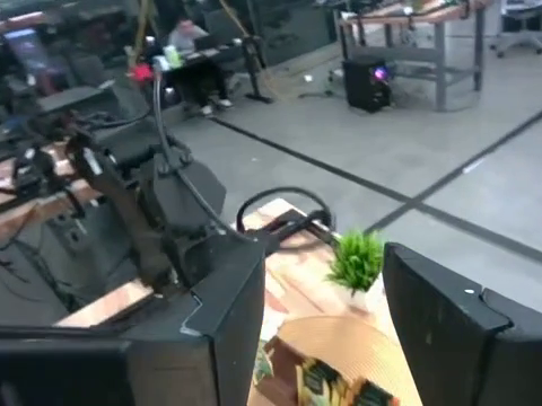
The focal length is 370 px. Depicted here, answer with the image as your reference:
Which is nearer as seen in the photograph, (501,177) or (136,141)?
(136,141)

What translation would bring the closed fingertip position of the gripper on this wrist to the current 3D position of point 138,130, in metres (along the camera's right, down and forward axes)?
(-0.163, -0.097, 0.305)

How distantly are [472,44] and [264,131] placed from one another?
223.9cm

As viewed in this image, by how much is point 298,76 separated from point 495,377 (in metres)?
5.751

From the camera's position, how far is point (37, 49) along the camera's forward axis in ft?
8.828

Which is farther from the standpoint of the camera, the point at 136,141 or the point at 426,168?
the point at 426,168

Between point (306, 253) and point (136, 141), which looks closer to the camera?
point (136, 141)

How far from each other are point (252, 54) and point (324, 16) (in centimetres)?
152.7

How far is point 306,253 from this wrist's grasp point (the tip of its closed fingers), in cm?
78.7

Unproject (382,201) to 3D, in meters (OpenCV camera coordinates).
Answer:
(0.743, -0.012, 2.410)

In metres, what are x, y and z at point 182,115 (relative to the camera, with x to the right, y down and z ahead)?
(-1.229, -1.224, 5.220)

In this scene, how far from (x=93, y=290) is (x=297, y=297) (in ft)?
5.373

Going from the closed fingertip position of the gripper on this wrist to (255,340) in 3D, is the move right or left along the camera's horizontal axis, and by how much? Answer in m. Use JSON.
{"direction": "left", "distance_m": 0.022}

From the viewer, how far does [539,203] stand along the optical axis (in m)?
1.989

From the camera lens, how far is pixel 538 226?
1858 mm

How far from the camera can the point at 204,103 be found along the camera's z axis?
5.047m

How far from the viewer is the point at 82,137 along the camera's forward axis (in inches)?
20.74

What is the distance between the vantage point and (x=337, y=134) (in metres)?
3.480

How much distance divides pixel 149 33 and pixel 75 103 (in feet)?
6.847

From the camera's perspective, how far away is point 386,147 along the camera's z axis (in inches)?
118.51

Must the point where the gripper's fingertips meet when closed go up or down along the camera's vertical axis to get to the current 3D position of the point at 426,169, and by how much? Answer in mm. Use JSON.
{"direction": "up", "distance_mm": 258}

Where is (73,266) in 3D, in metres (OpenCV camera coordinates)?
(-1.272, 0.413, 2.467)

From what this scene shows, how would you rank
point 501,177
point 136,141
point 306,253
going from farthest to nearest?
point 501,177, point 306,253, point 136,141

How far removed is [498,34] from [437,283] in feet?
18.321

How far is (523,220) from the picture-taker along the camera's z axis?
75.55 inches

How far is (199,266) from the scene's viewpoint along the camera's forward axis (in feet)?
1.328

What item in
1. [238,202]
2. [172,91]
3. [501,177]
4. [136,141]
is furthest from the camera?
[172,91]
